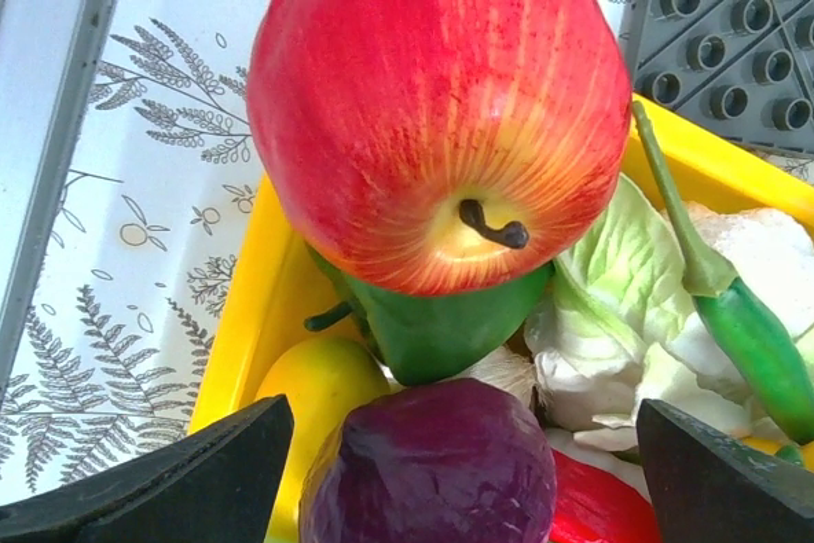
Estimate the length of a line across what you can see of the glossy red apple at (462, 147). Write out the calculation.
True size ~ 6.9 cm
Endpoints: (256, 147), (624, 147)
Size in pixels = 624 - 256 = 368 px
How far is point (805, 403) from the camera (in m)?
0.171
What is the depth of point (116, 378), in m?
0.227
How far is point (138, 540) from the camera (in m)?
0.081
